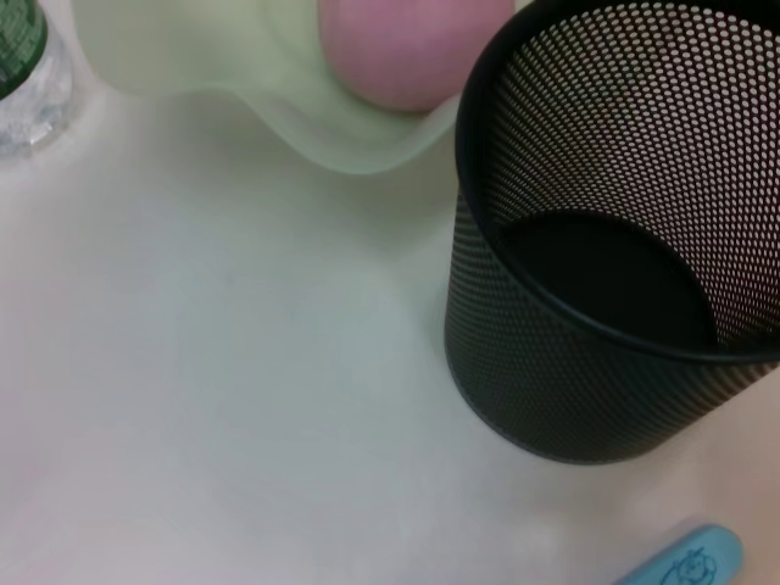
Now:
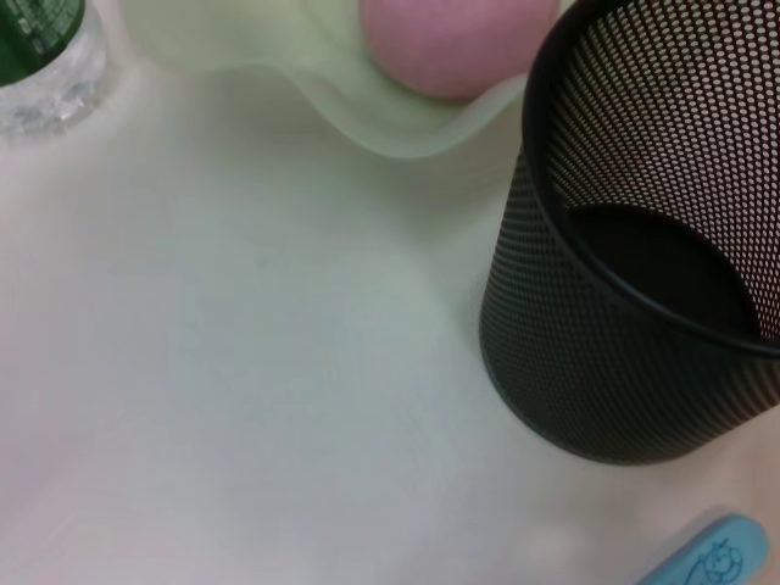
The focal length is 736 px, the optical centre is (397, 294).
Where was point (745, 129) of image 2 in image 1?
[689, 135]
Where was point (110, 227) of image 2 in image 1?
[80, 249]
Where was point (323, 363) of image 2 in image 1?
[293, 376]
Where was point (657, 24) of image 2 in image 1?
[592, 39]
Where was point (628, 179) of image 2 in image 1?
[583, 185]
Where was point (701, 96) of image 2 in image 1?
[644, 105]
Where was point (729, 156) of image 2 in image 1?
[676, 161]
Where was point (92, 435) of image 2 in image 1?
[67, 455]
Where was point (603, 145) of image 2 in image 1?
[555, 154]
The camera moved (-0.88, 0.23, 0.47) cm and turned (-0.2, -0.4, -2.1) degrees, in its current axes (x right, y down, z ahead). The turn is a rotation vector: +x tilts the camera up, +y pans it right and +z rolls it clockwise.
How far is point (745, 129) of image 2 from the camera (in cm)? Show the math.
Same point in image 1: (689, 135)
Lens distortion: small
Corrected for the turn = (689, 135) rotated by (0.2, 0.4, 2.1) degrees = (701, 143)
Disparity in x = 701 - 745 = -44 px
Pixels from centre = 701 - 397 = 304 px
Depth = (focal length * move right - pixels from centre * move ahead) / disparity = (736 * (-0.88) - 304 * 0.47) / (-44) = (-647.68 - 142.88) / (-44) = -790.56 / (-44) = 18.0 cm
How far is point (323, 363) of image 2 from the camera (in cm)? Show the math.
Same point in image 1: (293, 376)
Lens distortion: small
Corrected for the turn = (293, 376) rotated by (0.2, 0.4, 2.1) degrees = (295, 370)
Disparity in x = 295 - 323 = -28 px
Pixels from centre = 295 - 397 = -102 px
Depth = (focal length * move right - pixels from centre * move ahead) / disparity = (736 * (-0.88) - (-102) * 0.47) / (-28) = (-647.68 - (-47.94)) / (-28) = -599.74 / (-28) = 21.4 cm
